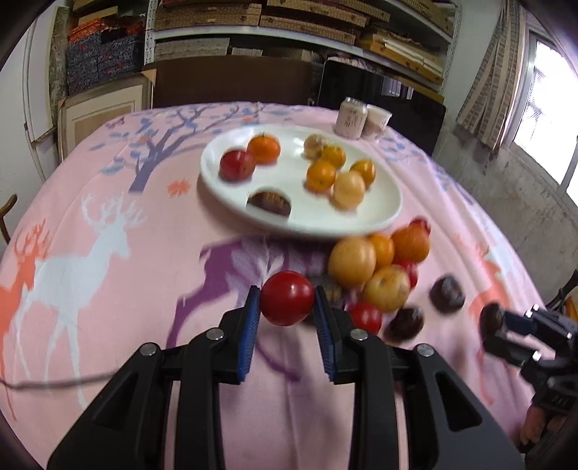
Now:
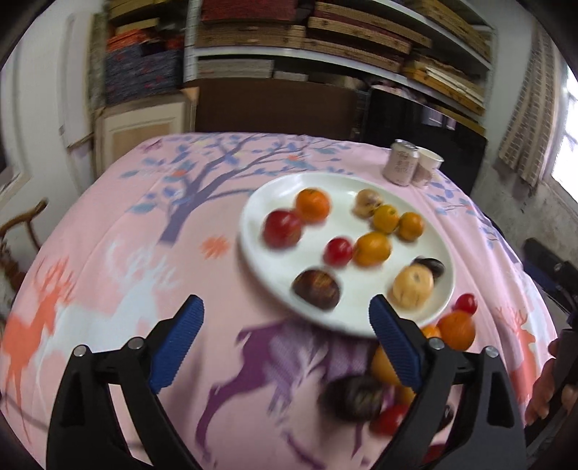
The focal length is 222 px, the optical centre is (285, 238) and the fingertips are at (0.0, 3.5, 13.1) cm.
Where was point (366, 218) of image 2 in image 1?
[315, 158]
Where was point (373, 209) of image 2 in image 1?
[321, 150]
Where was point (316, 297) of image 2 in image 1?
[269, 207]
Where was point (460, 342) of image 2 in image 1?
[414, 250]
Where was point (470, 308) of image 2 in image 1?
[423, 228]
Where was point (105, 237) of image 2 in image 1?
[78, 196]
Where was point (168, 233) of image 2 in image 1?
[136, 184]
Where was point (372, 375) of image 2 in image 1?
[330, 275]
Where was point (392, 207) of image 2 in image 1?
[338, 146]
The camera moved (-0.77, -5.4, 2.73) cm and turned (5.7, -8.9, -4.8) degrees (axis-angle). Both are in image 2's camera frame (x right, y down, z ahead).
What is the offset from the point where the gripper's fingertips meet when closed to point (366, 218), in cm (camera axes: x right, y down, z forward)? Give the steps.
In image 1: (315, 158)
Lens distortion: too large to triangulate
Depth by eye ≈ 30.0 cm
Right of the camera ≈ 11.5 cm
Down from the camera ≈ -2.9 cm
From the fingertips = (right, down, depth) − fingertips = (11.5, -2.9, 30.0) − (0.0, 3.5, 13.1) = (11.5, -6.4, 16.9) cm
Between the fingers? no
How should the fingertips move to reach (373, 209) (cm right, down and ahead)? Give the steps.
In image 1: (321, 150)
Lens distortion: too large to triangulate
Depth by eye ≈ 28.1 cm
Right of the camera ≈ 11.8 cm
Down from the camera ≈ -3.9 cm
From the fingertips = (right, down, depth) − fingertips = (11.8, -3.9, 28.1) − (0.0, 3.5, 13.1) = (11.8, -7.4, 15.0) cm
Between the fingers? no
